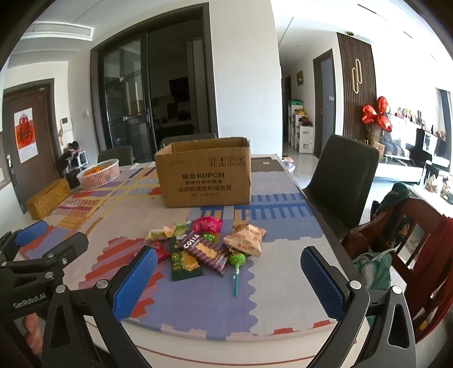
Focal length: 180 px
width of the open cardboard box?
Roughly 22.9 cm
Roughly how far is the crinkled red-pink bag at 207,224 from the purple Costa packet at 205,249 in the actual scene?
Roughly 6.7 cm
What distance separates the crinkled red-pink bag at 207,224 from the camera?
Roughly 34.2 cm
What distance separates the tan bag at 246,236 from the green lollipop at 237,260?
Roughly 4.4 cm
